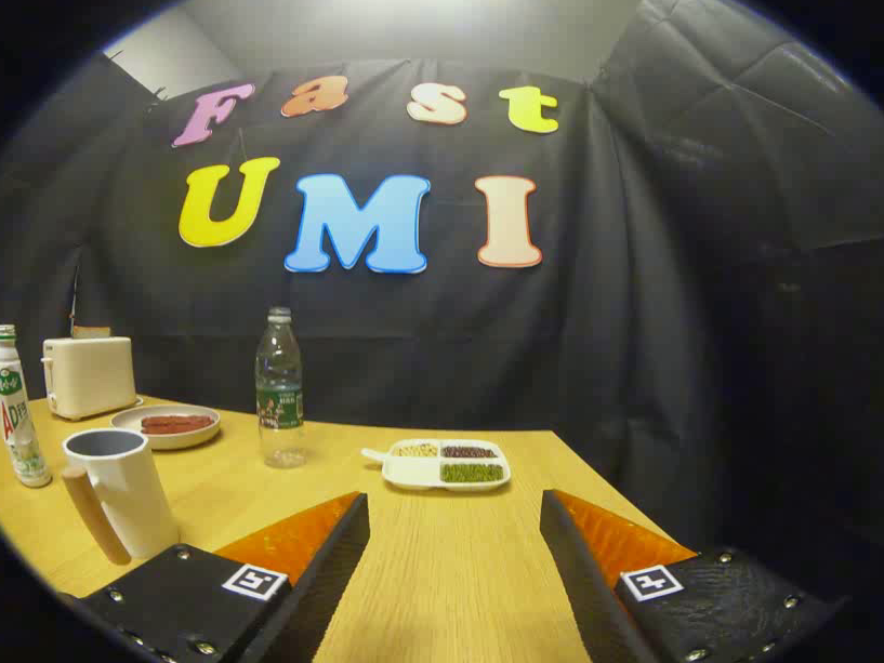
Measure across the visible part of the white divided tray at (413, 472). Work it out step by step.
Real size ≈ 14.8 cm
Edge pixels: (383, 465), (510, 465)
Size in pixels = 510 - 383 = 127 px
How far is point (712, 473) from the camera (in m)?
0.56
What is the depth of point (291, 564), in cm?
8.0
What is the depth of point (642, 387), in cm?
74.2
